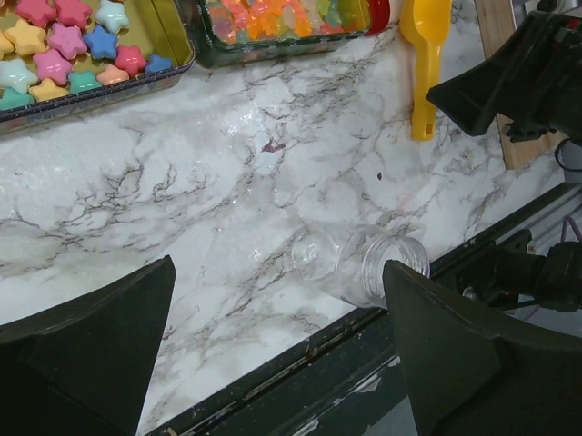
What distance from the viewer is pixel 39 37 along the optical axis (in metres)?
0.25

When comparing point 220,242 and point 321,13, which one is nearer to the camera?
point 220,242

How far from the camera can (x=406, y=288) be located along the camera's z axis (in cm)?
11.9

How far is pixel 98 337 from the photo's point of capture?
0.09 m

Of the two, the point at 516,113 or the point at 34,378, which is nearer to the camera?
the point at 34,378

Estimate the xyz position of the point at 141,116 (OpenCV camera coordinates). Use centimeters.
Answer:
(-12.9, -8.9, 29.9)

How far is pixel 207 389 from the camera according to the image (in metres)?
0.34

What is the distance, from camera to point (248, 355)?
35.9 centimetres

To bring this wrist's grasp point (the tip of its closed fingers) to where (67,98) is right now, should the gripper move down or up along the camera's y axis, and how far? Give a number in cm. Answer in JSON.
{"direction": "up", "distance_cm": 9.9}

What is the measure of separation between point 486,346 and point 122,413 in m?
0.10

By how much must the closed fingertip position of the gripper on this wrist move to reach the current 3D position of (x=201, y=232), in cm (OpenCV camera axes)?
(-7.9, -0.9, 18.0)

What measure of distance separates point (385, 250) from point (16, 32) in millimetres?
299

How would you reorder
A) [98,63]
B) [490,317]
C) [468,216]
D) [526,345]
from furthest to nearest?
[468,216], [98,63], [490,317], [526,345]

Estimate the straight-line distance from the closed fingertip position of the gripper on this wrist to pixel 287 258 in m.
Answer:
0.23

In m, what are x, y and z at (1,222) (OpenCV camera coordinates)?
(-0.212, 0.000, 0.256)

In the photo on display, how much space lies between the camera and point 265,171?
0.36m

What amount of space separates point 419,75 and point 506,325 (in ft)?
1.37

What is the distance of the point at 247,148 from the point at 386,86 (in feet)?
0.67

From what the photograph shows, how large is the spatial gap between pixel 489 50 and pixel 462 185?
211 mm

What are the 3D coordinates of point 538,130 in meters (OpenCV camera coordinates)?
(0.223, -0.084, 0.321)

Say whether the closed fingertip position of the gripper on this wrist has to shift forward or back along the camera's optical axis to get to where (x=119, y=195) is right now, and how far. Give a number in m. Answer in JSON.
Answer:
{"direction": "forward", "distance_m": 0.144}

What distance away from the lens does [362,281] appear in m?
0.28

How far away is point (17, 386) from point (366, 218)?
0.39 meters

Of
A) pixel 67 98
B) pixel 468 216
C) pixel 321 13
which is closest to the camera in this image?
pixel 67 98

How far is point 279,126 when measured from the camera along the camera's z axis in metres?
0.36

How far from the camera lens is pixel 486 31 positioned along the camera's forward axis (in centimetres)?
52.2

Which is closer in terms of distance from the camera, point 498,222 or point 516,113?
point 516,113
